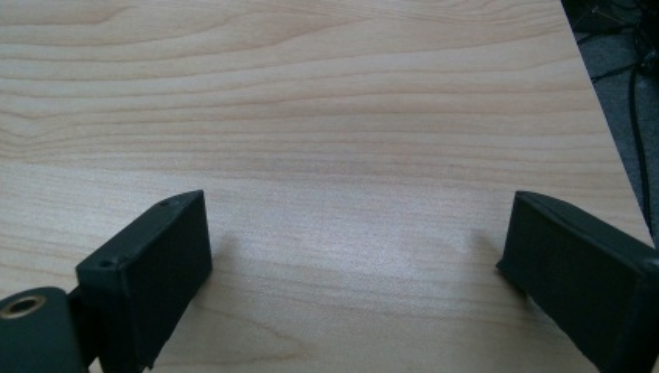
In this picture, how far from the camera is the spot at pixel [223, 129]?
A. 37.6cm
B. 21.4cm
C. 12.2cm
C
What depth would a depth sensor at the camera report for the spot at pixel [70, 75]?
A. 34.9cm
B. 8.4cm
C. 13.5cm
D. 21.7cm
C
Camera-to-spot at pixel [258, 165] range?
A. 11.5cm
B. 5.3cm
A
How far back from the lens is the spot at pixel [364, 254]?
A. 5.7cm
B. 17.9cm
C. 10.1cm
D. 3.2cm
C
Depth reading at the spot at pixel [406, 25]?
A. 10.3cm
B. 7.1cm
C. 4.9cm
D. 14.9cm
D
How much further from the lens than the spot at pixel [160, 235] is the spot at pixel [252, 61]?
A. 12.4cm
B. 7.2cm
B
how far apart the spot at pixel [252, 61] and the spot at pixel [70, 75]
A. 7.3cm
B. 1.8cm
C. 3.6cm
A
